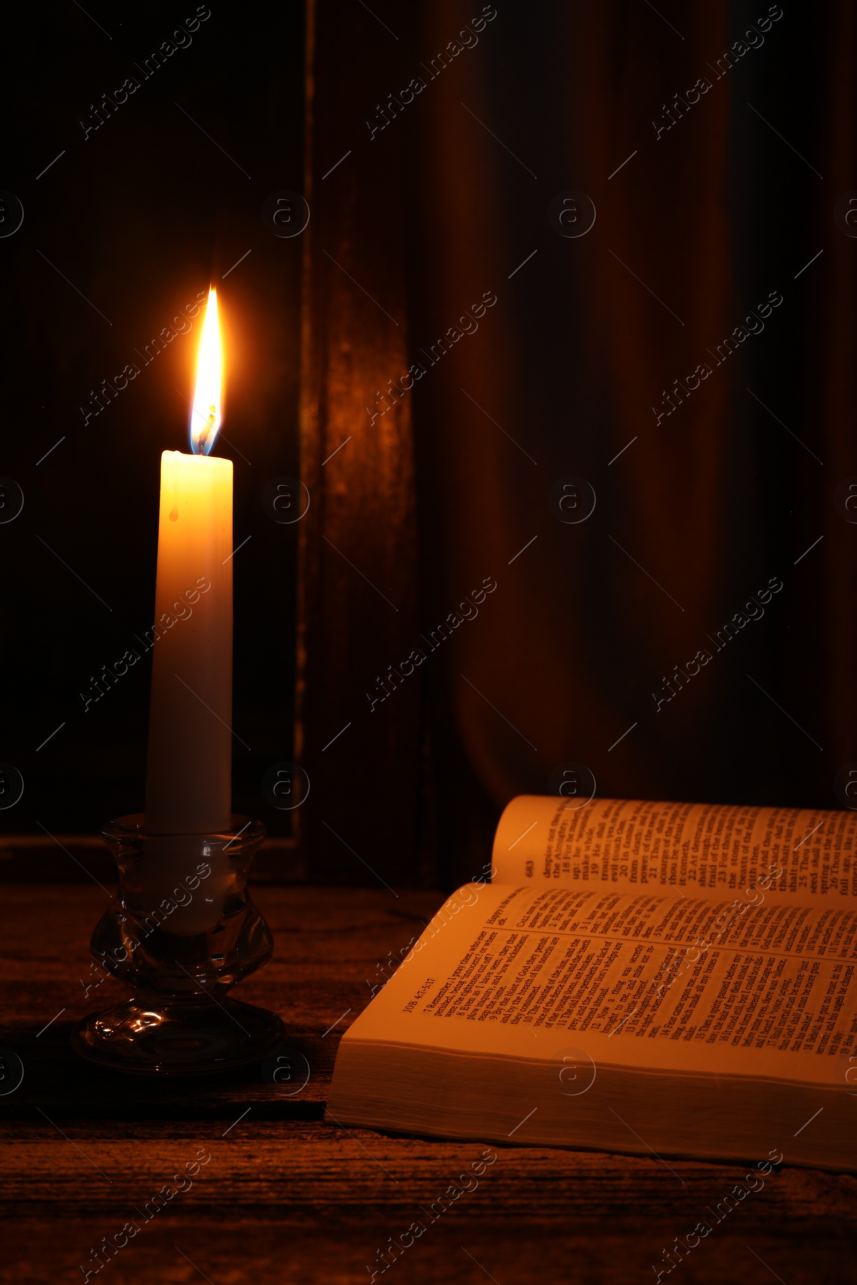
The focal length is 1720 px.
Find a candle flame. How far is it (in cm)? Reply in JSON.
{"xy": [207, 382], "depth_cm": 42.2}
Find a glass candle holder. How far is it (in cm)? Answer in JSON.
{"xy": [180, 954], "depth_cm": 41.9}
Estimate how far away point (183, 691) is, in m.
0.412
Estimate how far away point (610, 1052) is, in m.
0.399
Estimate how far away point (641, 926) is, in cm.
46.6
